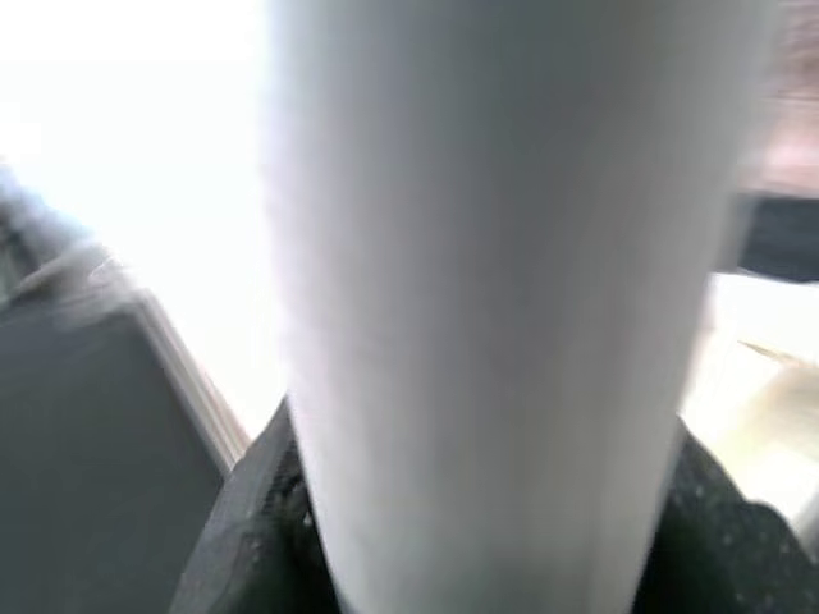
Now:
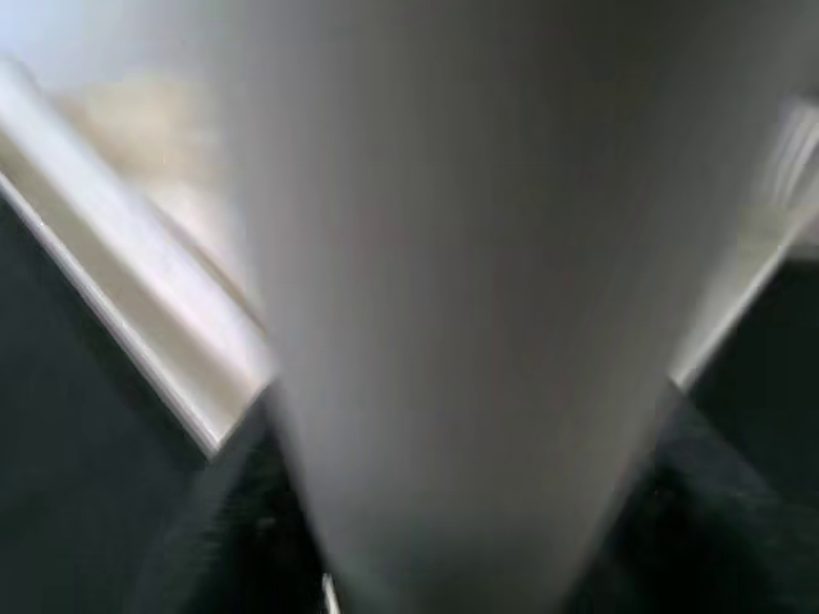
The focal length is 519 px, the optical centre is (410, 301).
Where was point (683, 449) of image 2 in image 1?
on the gripper
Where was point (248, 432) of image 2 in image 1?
on the gripper
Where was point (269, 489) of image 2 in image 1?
on the gripper
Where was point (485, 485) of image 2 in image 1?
out of view
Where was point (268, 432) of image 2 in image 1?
on the gripper
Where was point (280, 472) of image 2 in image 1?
on the gripper
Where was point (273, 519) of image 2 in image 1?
on the gripper
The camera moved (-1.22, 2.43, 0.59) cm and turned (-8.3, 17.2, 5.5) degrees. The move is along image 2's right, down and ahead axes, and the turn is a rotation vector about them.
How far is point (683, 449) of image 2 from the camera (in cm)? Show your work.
Same point in image 1: it moves with the camera, so can't triangulate
Depth ≈ 6.7 cm
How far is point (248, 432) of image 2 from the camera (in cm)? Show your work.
Same point in image 1: it moves with the camera, so can't triangulate
Depth ≈ 6.9 cm
